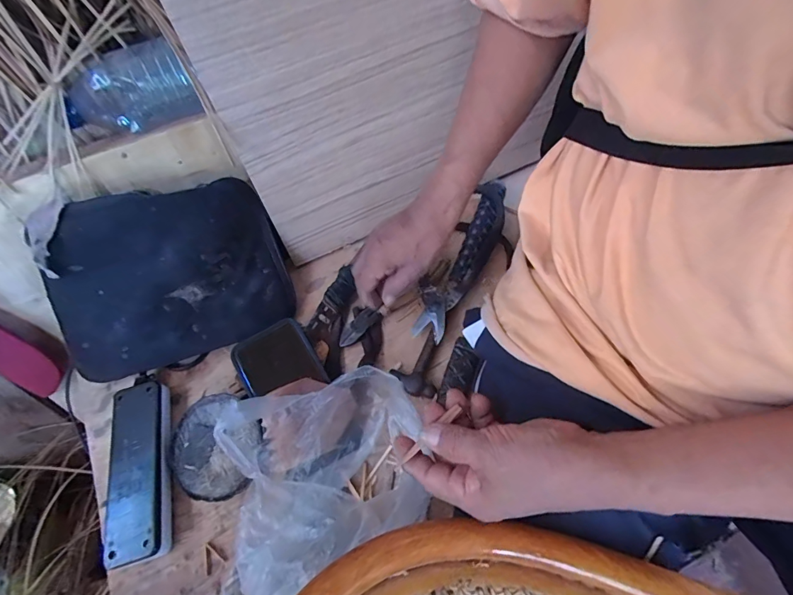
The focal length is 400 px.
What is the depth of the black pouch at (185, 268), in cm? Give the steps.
Edge pixels: (52, 309), (282, 243)
Physical size parallel to the image plane ≈ 26.2 cm
Size in pixels = √((282 - 52)² + (309 - 243)²) = 239 px
Distance from the camera = focal length × physical size / size in pixels = 400 × 26.2 / 239 = 43.8 cm
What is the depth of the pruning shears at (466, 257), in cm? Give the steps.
Edge pixels: (504, 185), (415, 335)
Physical size parallel to the image plane ≈ 21.5 cm
Size in pixels = √((504 - 415)² + (335 - 185)²) = 174 px
Distance from the camera = focal length × physical size / size in pixels = 400 × 21.5 / 174 = 49.4 cm
